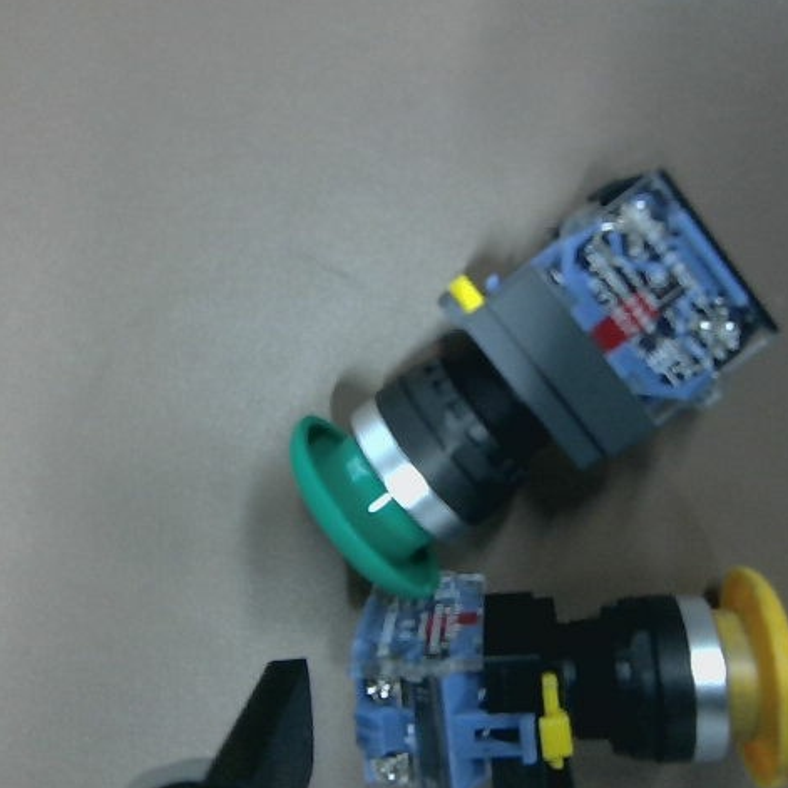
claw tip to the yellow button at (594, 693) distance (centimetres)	3.0
